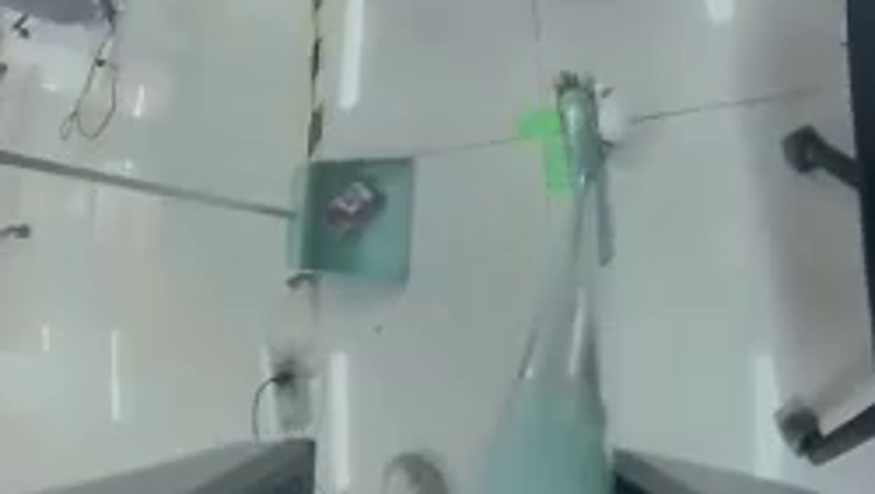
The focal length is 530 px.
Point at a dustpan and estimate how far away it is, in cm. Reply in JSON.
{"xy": [355, 211], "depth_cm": 104.7}
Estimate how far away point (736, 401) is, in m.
0.702
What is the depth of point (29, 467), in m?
1.755
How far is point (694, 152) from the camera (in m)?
0.791
